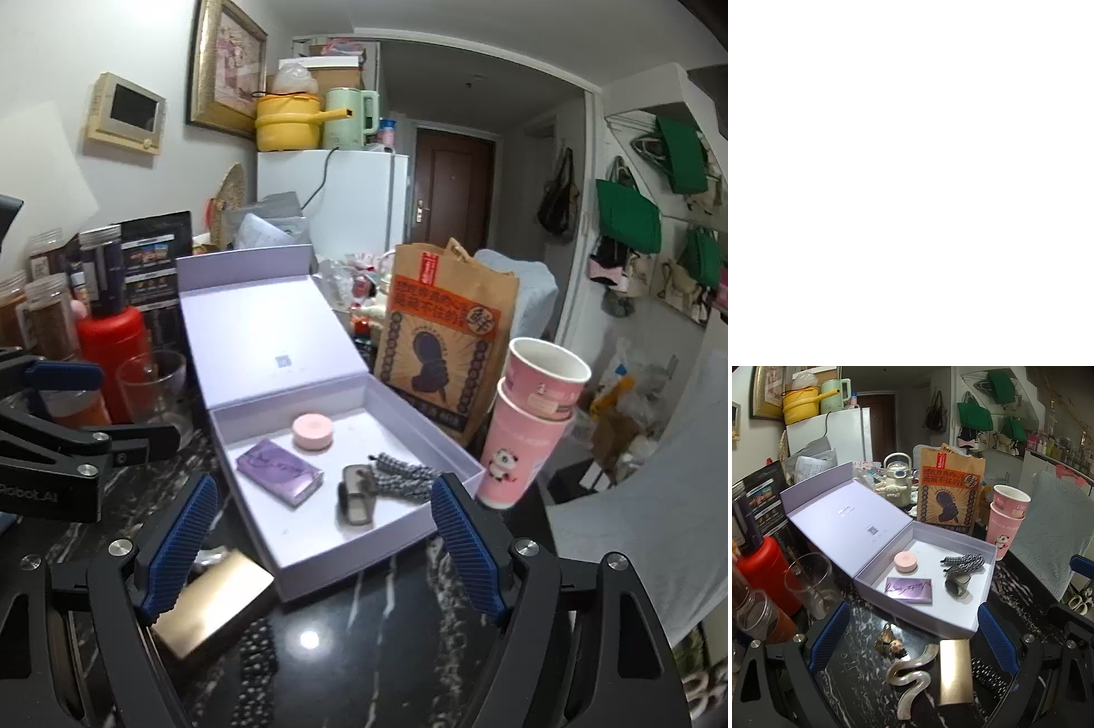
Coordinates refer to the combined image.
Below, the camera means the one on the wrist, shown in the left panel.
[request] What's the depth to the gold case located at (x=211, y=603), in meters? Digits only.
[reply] 0.188
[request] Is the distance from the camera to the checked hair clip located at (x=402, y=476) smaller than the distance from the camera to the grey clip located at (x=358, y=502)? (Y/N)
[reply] N
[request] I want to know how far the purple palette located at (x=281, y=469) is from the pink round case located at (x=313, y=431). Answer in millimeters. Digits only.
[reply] 70
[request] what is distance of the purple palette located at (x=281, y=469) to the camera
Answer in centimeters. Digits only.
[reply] 35.1
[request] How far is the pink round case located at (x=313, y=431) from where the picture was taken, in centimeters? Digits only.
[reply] 40.8
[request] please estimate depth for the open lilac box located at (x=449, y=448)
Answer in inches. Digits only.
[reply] 14.4
